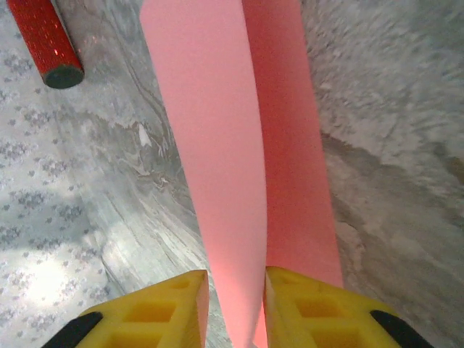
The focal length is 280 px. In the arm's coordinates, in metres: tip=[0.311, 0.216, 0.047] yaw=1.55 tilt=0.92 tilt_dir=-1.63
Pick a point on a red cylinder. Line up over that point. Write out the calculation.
Red cylinder: pixel (43, 43)
Going straight down, the gripper lands at: (298, 244)
Error right in the picture ~ -0.295 m
Error up in the picture ~ 0.081 m
Picture right, in the arm's axes = (cos(yaw), sin(yaw)) = (cos(1.55), sin(1.55)) = (0.021, 1.000)
Picture up, in the arm's axes = (-sin(yaw), cos(yaw)) = (-1.000, 0.021)
Move = error right * picture right + error up * picture up = -0.295 * (0.021, 1.000) + 0.081 * (-1.000, 0.021) = (-0.087, -0.293) m
Goal = tip + move = (0.311, 0.216) + (-0.087, -0.293) = (0.224, -0.077) m
Distance to move = sqrt((-0.087)**2 + (-0.293)**2) = 0.306 m
Lined up before the move (within 0.02 m)? 0.306 >= 0.02, so no
